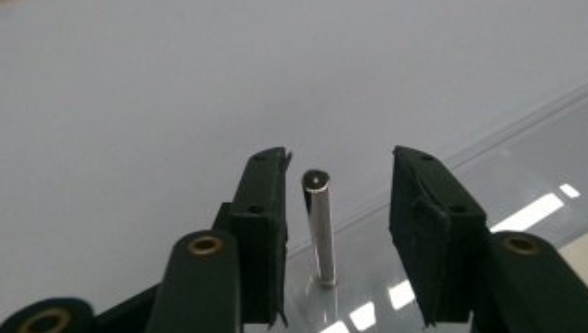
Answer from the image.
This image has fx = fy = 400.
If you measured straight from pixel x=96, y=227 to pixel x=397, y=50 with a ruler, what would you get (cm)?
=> About 16.2 cm
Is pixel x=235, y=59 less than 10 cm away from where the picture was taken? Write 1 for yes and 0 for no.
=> 0
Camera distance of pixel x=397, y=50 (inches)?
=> About 7.9 in
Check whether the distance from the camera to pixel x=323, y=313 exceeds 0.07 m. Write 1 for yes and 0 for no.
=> 1
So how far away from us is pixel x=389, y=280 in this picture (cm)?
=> About 14.0 cm
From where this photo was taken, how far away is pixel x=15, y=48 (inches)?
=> About 9.3 in
